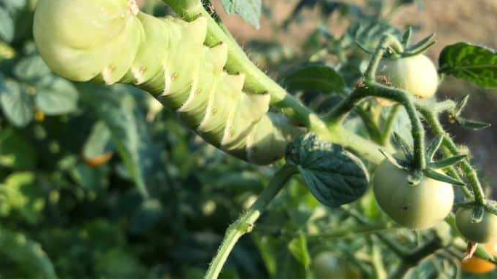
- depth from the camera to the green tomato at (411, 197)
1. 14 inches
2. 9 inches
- 2.
